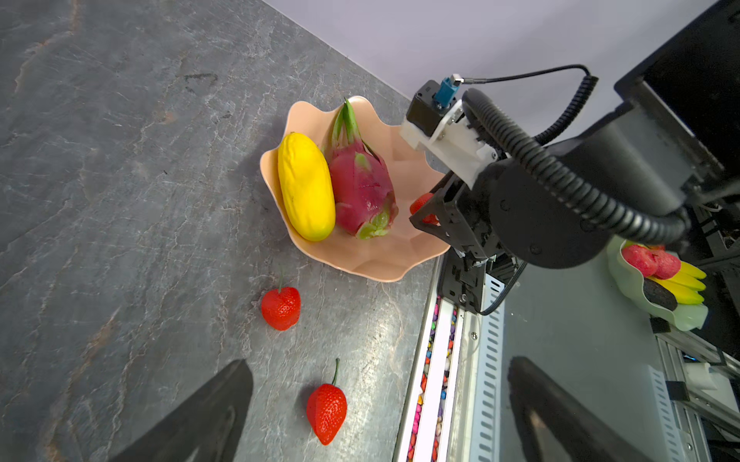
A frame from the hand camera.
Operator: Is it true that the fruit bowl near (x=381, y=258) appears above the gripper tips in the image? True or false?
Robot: True.
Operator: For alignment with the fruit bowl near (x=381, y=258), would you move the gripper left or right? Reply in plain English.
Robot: Compared with the jaws, the fruit bowl near (x=381, y=258) is off to the right.
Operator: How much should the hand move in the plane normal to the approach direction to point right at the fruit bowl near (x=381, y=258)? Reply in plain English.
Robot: The in-plane displacement from the gripper axis to the fruit bowl near (x=381, y=258) amounts to 0.6 inches right and 3.5 inches down.
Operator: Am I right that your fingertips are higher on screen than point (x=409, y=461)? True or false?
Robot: True.
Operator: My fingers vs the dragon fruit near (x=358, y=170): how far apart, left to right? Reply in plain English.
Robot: Measured left/right from the fingertips, the dragon fruit near (x=358, y=170) sits 0.5 inches left.
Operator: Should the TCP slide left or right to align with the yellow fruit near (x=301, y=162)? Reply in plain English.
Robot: To bring the tool in line with the yellow fruit near (x=301, y=162), nudge it left.
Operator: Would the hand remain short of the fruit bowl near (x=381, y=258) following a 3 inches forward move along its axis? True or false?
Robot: True
